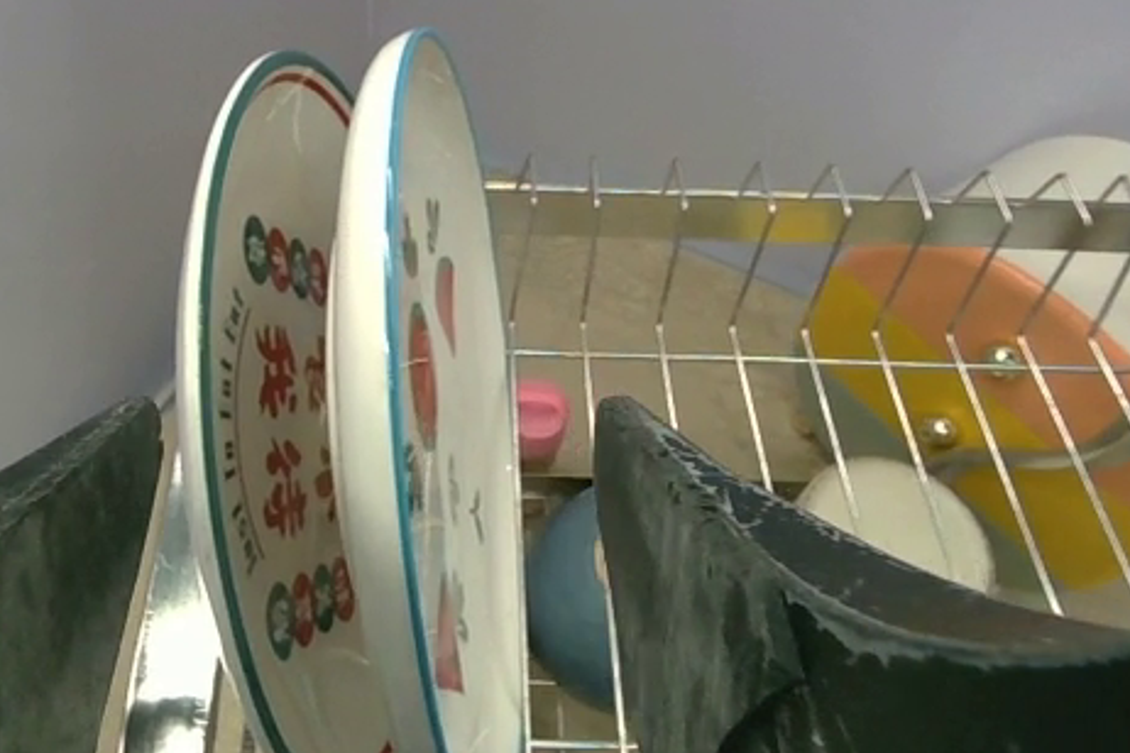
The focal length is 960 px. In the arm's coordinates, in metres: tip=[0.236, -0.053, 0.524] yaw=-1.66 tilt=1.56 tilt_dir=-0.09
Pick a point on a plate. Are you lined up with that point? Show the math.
Plate: pixel (280, 578)
Where the gripper would land if lowered straight down: (379, 471)
Offset right in the picture ≈ -0.027 m
Offset up in the picture ≈ 0.018 m (measured parallel to the ground, though from here the point appears below the landing spot)
Picture right, in the arm's axes = (cos(yaw), sin(yaw)) = (cos(-1.66), sin(-1.66)) = (-0.089, -0.996)
Picture up, in the arm's axes = (-sin(yaw), cos(yaw)) = (0.996, -0.089)
Move = offset right · picture right + offset up · picture up = -0.027 · (-0.089, -0.996) + 0.018 · (0.996, -0.089) = (0.020, 0.025) m
New position = tip + move = (0.236, -0.053) + (0.020, 0.025) = (0.256, -0.028) m
Distance to move = √(0.020² + 0.025²) = 0.032 m
Lined up (within 0.02 m)? 0.032 ≥ 0.02, so no
